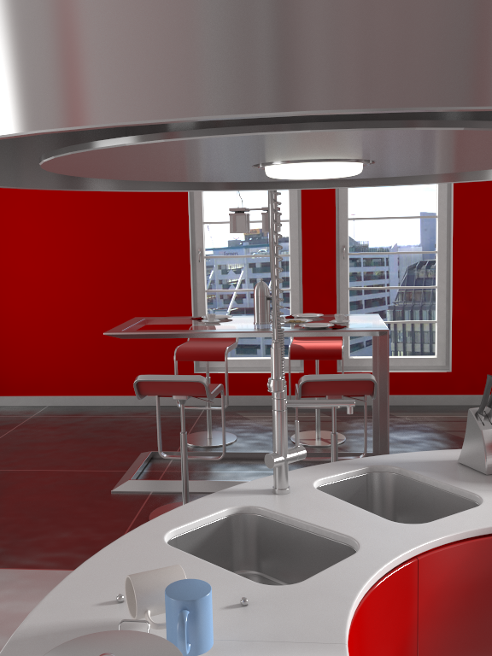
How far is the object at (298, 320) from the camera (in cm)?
480.9
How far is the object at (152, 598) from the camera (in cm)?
139.1
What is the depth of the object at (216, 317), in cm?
514.7
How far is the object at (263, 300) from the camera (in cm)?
482.4
